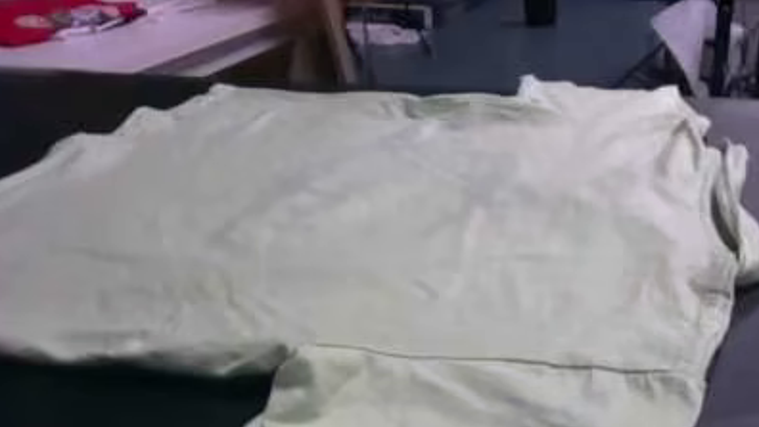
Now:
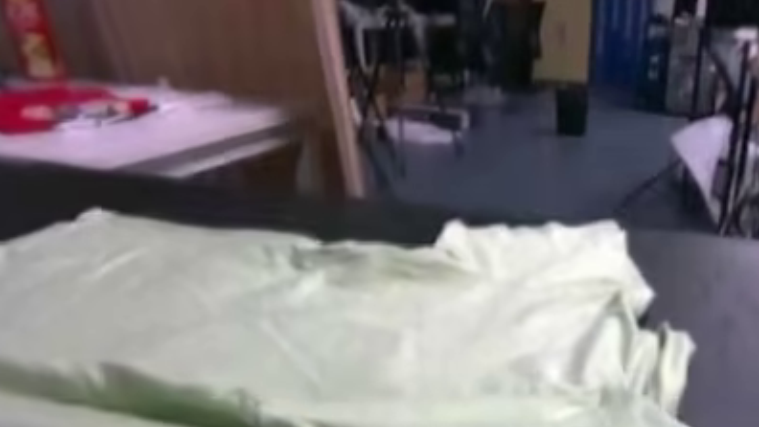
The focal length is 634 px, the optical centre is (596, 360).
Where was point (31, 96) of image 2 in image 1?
[16, 6]
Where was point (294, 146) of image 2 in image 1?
[286, 47]
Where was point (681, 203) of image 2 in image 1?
hidden
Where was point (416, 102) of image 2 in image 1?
[377, 1]
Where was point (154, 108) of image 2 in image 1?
[142, 11]
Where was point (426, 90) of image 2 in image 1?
out of view
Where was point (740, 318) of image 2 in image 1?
out of view
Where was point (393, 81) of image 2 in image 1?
out of view
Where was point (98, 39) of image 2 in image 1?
out of view
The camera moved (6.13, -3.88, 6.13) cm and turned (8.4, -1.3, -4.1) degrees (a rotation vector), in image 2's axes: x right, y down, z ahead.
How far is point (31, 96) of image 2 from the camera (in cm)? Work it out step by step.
In image 1: (16, 6)
Lens distortion: small
Without the rotation = (16, 6) rotated by (-8.4, 1.3, 4.1) degrees = (102, 89)
Shift in x = 102 - 31 = 71 px
Pixels from centre = 102 - 596 = -494 px
Depth = (focal length * move right - pixels from centre * move ahead) / shift = (634 * 6.13 - (-494) * 6.13) / 71 = (3886.42 - (-3028.22)) / 71 = 6914.64 / 71 = 97.4 cm
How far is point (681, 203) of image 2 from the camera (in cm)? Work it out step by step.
In image 1: hidden, so can't triangulate
Estimated depth ~ 350.6 cm
